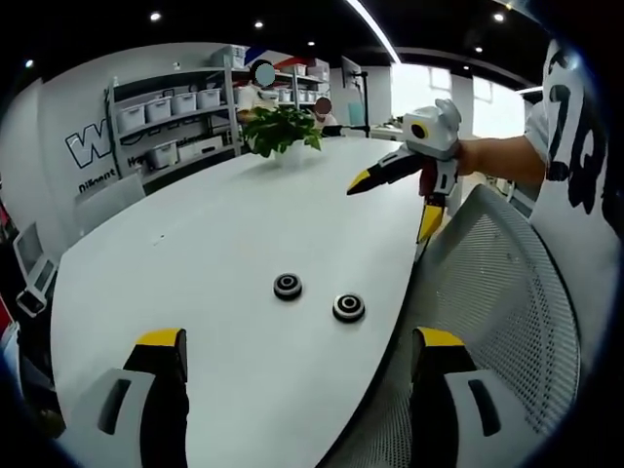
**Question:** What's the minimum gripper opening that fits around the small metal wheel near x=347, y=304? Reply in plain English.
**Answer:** Best guess: 1.7 inches.

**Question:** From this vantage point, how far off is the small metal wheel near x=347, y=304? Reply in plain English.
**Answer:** Maybe 10.5 inches.

